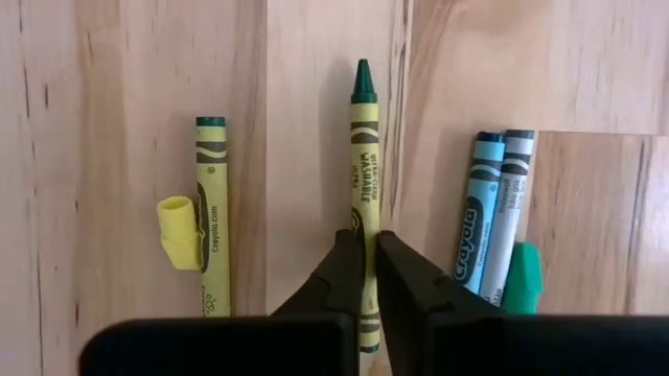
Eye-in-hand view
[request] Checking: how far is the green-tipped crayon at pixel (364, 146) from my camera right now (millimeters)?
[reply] Approx. 98 mm.
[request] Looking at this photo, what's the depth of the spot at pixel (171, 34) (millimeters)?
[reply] Approx. 99 mm.
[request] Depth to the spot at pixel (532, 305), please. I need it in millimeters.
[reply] Approx. 107 mm.
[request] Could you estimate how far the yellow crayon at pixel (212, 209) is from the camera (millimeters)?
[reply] Approx. 101 mm.
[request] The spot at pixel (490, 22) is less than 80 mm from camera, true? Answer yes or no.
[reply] No.
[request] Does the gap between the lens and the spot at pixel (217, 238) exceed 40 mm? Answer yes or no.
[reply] Yes.
